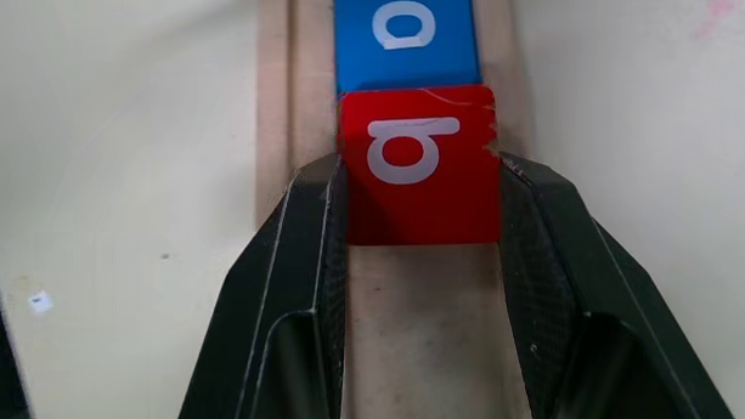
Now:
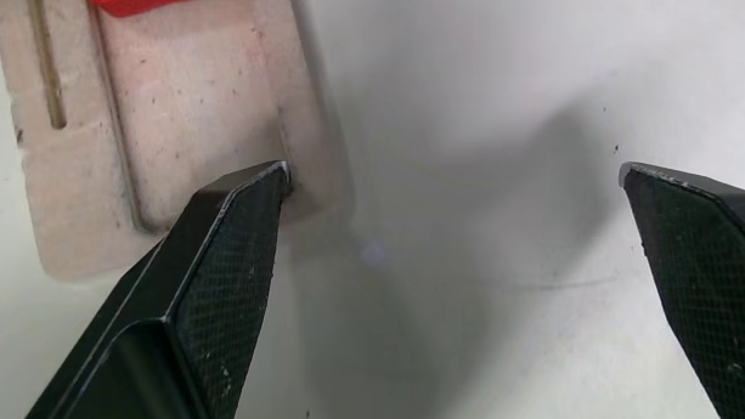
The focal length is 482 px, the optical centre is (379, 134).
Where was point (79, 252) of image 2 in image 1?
out of view
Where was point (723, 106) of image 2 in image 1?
out of view
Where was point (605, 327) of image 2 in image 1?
out of view
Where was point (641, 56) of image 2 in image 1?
out of view
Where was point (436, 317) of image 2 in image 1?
out of view
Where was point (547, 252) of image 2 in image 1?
out of view
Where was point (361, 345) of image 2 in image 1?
out of view
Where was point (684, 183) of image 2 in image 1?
on the gripper
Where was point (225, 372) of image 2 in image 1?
on the gripper
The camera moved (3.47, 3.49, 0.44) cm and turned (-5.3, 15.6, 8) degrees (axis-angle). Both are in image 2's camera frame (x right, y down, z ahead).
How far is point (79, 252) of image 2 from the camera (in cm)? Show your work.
Same point in image 1: out of view, so can't triangulate
Estimated depth ≈ 10.5 cm
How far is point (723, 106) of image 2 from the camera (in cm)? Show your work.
Same point in image 1: out of view, so can't triangulate
Estimated depth ≈ 14.2 cm
